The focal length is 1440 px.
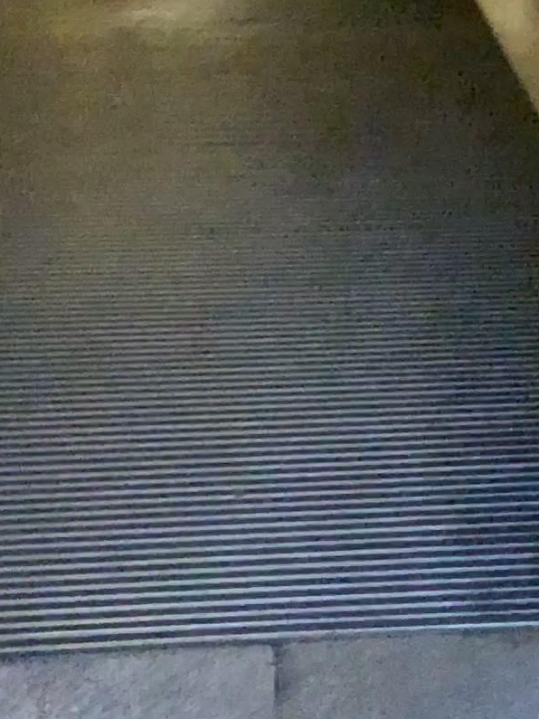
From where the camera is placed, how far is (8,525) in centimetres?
258

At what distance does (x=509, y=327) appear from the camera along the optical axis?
124 inches

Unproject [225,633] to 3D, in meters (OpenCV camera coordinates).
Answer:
(-0.07, 0.43, 2.29)

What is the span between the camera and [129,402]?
2.94m

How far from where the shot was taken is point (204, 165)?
13.2ft

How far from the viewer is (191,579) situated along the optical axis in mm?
2416

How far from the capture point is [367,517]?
255cm

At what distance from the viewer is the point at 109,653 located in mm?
2259

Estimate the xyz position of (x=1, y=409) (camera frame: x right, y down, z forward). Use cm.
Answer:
(-53, 10, 293)

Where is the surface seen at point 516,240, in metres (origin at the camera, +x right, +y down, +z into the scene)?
(0.62, -0.30, 3.56)

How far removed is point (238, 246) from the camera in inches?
141

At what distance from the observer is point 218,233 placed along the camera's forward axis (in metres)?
3.64
